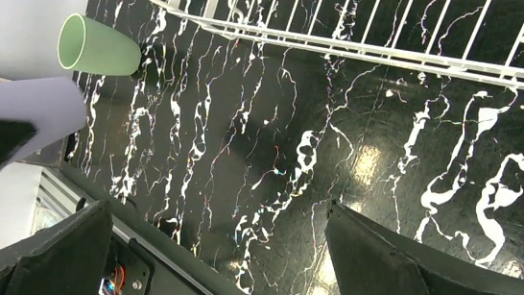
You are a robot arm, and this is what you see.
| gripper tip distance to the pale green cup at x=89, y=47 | 17.4 inches |
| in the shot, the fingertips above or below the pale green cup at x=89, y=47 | below |
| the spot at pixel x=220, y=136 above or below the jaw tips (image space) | above |
